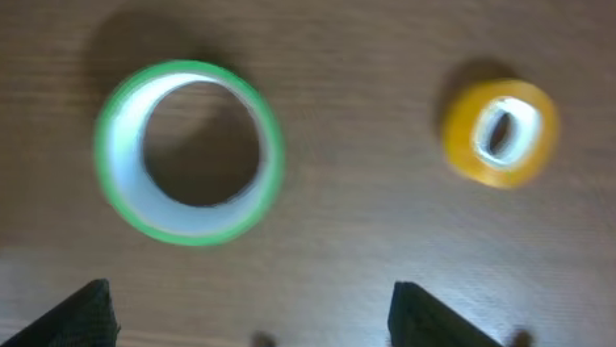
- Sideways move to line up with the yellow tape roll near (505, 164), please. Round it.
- Right 5 inches.
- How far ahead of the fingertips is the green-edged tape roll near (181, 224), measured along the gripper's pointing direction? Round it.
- 4 inches.
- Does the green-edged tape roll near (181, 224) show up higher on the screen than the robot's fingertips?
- Yes.
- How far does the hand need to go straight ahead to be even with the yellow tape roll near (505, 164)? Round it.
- 5 inches.
